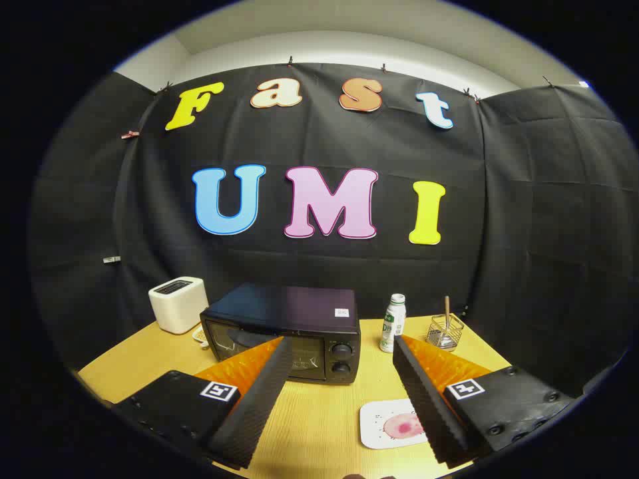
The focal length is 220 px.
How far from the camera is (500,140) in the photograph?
2.494ft

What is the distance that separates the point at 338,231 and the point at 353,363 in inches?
22.80

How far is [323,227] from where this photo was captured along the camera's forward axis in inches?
33.02

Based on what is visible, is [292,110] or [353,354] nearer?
[353,354]

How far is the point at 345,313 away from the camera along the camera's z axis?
1.371 feet

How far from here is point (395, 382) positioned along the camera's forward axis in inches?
14.29

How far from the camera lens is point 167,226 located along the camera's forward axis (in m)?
0.803

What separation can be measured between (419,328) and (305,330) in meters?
0.493

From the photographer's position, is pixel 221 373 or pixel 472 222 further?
pixel 472 222

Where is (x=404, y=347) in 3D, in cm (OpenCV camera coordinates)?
(5.0, 7.6, 11.0)

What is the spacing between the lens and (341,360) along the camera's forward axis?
350mm

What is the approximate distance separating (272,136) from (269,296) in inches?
28.20

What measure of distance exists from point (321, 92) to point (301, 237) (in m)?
0.774

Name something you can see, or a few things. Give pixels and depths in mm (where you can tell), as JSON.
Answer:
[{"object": "white plate", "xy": [380, 425]}, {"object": "wire basket", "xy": [444, 335]}, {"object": "bottle", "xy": [393, 322], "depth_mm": 509}, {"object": "desk", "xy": [319, 413]}, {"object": "toaster oven", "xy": [283, 332]}]

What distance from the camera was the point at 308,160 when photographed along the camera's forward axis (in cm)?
81.3

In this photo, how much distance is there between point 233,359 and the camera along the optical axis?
0.326 ft

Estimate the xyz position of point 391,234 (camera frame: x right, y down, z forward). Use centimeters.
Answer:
(29.1, -2.5, 85.1)

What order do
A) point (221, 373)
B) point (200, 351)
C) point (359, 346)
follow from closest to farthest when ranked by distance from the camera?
1. point (221, 373)
2. point (359, 346)
3. point (200, 351)
